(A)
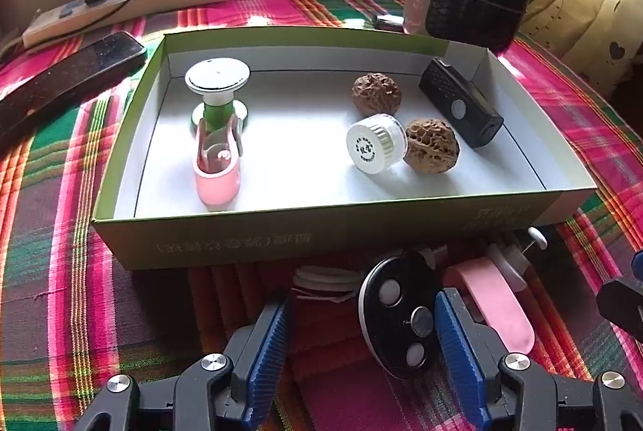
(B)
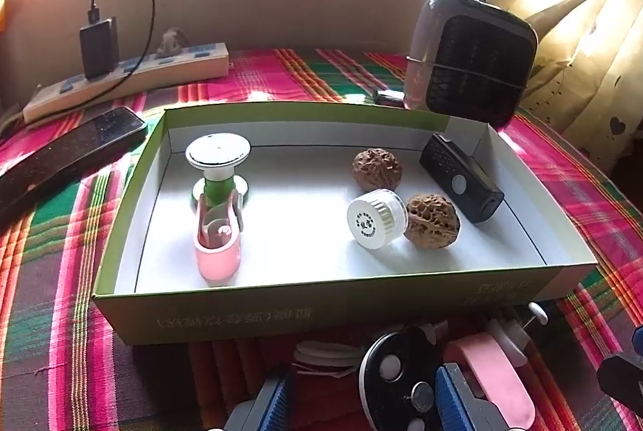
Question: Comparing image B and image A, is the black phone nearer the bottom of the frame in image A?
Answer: no

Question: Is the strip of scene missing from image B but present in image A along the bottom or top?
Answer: bottom

